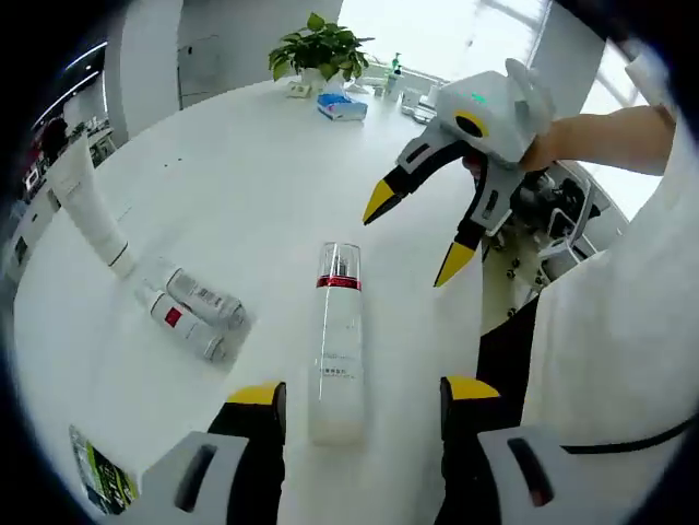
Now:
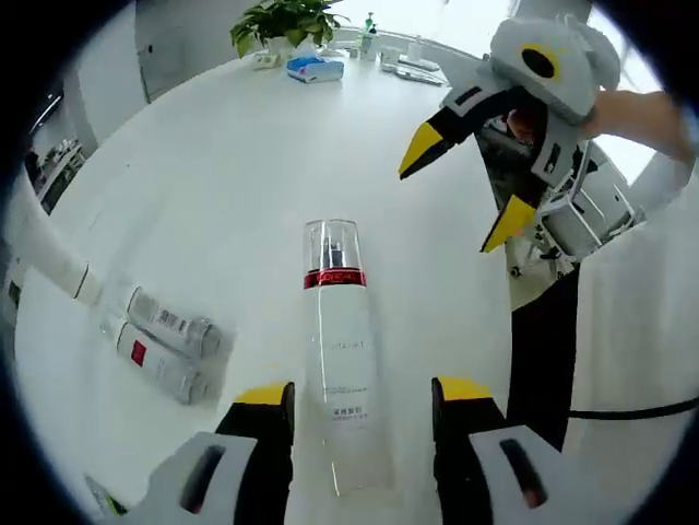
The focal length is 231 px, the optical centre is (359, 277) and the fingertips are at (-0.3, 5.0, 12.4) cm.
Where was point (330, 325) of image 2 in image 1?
[333, 317]
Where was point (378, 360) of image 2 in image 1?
[366, 351]
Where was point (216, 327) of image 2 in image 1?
[243, 308]
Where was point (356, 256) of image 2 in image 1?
[356, 271]
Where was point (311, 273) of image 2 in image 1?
[323, 277]
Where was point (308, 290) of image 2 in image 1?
[319, 288]
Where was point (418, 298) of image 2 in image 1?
[403, 307]
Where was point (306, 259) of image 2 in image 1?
[320, 267]
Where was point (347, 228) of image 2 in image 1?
[353, 251]
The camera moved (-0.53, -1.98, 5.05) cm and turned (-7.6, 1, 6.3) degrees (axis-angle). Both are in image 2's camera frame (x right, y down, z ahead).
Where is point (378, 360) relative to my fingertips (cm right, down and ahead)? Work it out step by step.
Same point in image 1: (366, 351)
Lens distortion: small
Corrected for the turn = (366, 351) rotated by (7.6, -1, -6.3) degrees = (368, 317)
Shift in y = 317 − 360 = -43 px
Pixels from centre = 317 − 277 = 40 px
Depth = (focal length × move down − pixels from centre × move ahead) ÷ shift = (231 × (-1.98) − 40 × 5.05) ÷ (-43) = (-457.38 − 202) ÷ (-43) = -659.38 ÷ (-43) = 15.3 cm
Right of the camera ≈ 1.3 cm
Down from the camera ≈ 5.7 cm
From the fingertips = (right, down, depth) − fingertips = (1.3, 5.7, 15.3) − (-0.3, 5.0, 12.4) = (1.6, 0.7, 2.9) cm
Between the fingers? no
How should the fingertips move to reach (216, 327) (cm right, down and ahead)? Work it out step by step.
Same point in image 1: (243, 308)
Lens distortion: too large to triangulate
Estimated depth ≈ 13.5 cm
Right of the camera ≈ -9.9 cm
Down from the camera ≈ 3.4 cm
From the fingertips = (right, down, depth) − fingertips = (-9.9, 3.4, 13.5) − (-0.3, 5.0, 12.4) = (-9.6, -1.6, 1.1) cm
Between the fingers? no
